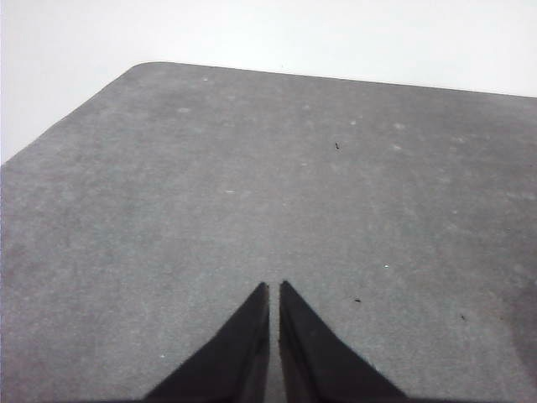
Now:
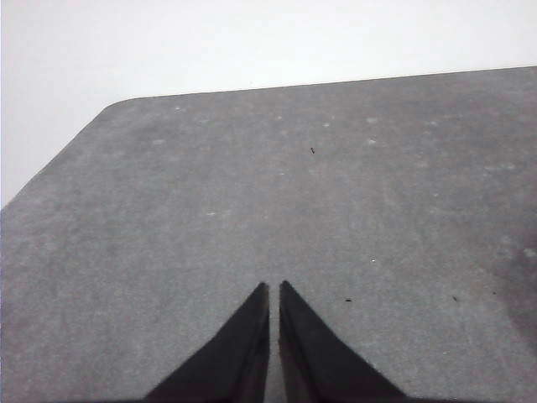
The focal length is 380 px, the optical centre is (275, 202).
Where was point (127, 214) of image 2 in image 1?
[147, 177]
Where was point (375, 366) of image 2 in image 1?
[377, 369]
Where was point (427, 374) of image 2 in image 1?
[427, 385]
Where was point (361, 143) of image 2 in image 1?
[386, 148]
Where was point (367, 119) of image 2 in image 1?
[394, 124]
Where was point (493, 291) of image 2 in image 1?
[501, 316]
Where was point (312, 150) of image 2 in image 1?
[337, 146]
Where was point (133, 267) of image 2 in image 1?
[148, 231]
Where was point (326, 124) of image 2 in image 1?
[353, 122]
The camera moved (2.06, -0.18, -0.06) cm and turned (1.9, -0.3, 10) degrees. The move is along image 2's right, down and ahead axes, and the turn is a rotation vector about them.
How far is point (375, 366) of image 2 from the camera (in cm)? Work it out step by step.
In image 1: (377, 369)
Lens distortion: small
Corrected for the turn = (377, 369) rotated by (-1.9, 0.3, -10) degrees = (410, 364)
Disparity in x = 410 - 375 = 35 px
Pixels from centre = 410 - 275 = 135 px
Depth = (focal length * move right - pixels from centre * move ahead) / disparity = (380 * 2.06 - 135 * (-0.06)) / 35 = (782.8 - (-8.1)) / 35 = 790.9 / 35 = 22.6 cm
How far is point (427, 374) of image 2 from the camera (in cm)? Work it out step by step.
In image 1: (427, 385)
Lens distortion: small
Corrected for the turn = (427, 385) rotated by (-1.9, 0.3, -10) degrees = (463, 371)
Disparity in x = 463 - 427 = 36 px
Pixels from centre = 463 - 275 = 188 px
Depth = (focal length * move right - pixels from centre * move ahead) / disparity = (380 * 2.06 - 188 * (-0.06)) / 36 = (782.8 - (-11.28)) / 36 = 794.08 / 36 = 22.1 cm
